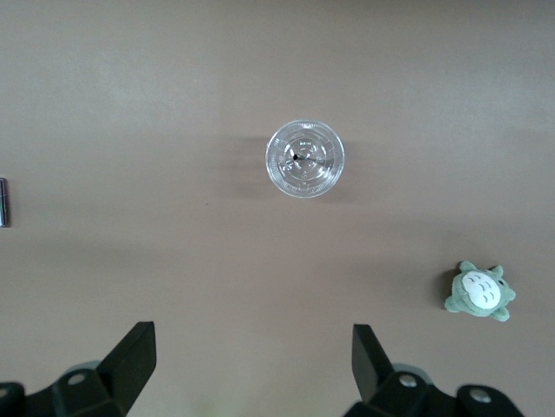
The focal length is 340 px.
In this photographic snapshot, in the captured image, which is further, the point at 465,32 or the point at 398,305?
the point at 398,305

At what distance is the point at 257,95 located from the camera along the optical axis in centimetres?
54.3

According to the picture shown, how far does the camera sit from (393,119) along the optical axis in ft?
1.793

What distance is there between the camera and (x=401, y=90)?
538 mm

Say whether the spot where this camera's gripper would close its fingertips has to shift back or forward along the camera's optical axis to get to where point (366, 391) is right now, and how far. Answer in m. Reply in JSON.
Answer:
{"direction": "back", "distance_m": 0.037}

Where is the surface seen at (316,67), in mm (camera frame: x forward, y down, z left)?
(533, -227, -59)

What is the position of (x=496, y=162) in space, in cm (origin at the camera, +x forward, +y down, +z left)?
(55.7, -8.0, -36.3)

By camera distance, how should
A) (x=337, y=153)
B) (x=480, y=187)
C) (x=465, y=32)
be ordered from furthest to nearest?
1. (x=480, y=187)
2. (x=465, y=32)
3. (x=337, y=153)

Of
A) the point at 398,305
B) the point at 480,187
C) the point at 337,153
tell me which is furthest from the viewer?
the point at 398,305

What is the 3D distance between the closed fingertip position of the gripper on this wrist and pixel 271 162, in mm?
284

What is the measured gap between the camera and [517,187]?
564mm

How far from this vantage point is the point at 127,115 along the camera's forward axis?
21.73 inches

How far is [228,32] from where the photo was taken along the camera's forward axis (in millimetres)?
526

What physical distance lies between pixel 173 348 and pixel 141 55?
520 millimetres

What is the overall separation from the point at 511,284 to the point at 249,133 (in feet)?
1.756

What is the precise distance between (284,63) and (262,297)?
1.312 feet

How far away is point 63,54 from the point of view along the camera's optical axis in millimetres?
536

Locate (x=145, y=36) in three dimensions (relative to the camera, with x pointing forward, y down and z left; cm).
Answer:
(52.9, -27.4, 21.4)

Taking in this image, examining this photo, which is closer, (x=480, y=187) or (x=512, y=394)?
(x=480, y=187)

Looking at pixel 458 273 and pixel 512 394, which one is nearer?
pixel 458 273

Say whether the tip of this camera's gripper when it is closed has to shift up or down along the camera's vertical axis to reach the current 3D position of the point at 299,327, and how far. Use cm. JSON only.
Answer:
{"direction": "down", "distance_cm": 15.6}

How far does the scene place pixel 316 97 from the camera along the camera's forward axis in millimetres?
542

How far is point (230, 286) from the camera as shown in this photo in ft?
1.984

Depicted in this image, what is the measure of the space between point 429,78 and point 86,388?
1.930ft

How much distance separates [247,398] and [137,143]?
517 millimetres

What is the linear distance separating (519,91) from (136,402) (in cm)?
88.6

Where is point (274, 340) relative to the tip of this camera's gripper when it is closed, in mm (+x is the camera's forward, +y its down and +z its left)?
(461, 185, -1)
